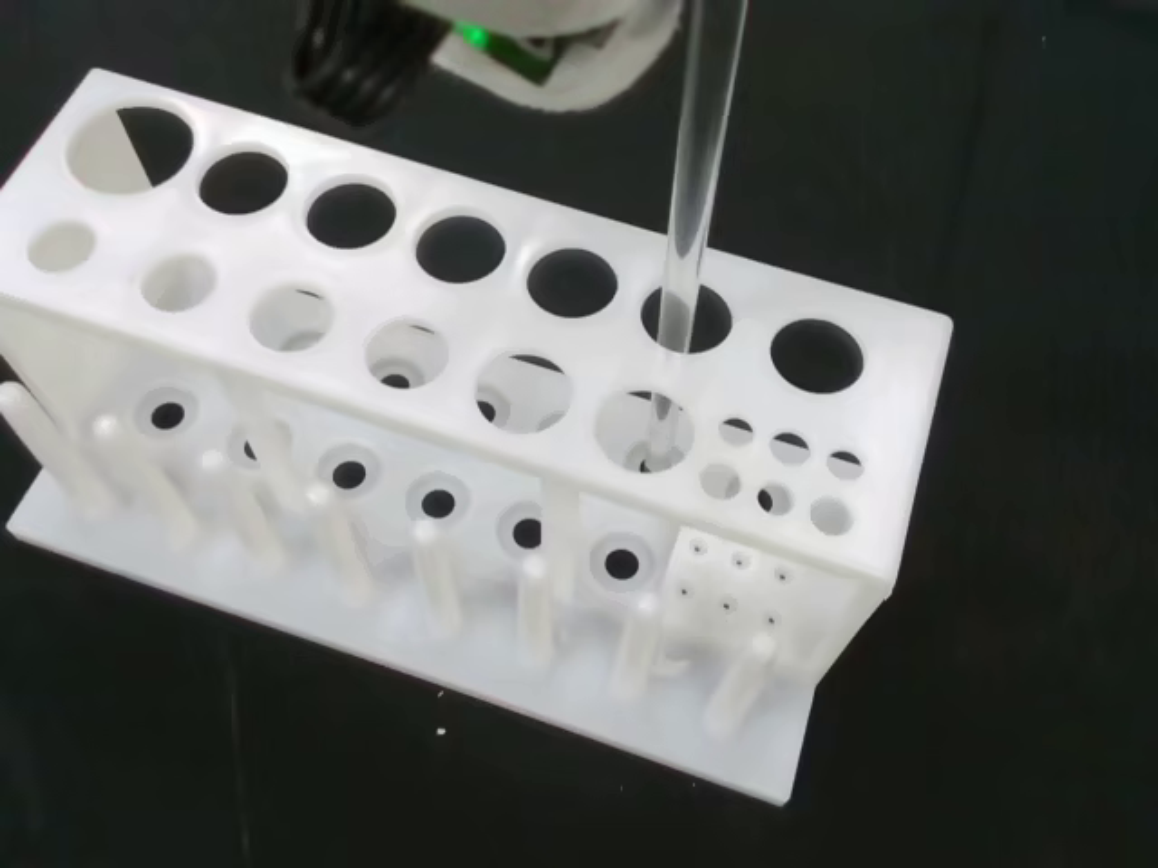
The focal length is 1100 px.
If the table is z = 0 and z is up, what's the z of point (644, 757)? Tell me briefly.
Point (644, 757) is 0.000 m above the table.
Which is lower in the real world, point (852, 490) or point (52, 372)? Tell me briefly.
The one that's lower is point (52, 372).
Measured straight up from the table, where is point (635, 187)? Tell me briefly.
Relative to the table, the height of point (635, 187) is 0.000 m.
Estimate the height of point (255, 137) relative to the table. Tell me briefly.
Relative to the table, the height of point (255, 137) is 0.090 m.
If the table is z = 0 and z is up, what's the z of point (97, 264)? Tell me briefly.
Point (97, 264) is 0.090 m above the table.
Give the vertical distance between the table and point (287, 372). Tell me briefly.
Measured up from the table, point (287, 372) is at 0.092 m.
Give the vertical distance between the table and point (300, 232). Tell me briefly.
Relative to the table, the height of point (300, 232) is 0.090 m.
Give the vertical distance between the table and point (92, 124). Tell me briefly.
Relative to the table, the height of point (92, 124) is 0.085 m.
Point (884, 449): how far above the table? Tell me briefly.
Measured up from the table, point (884, 449) is at 0.093 m.
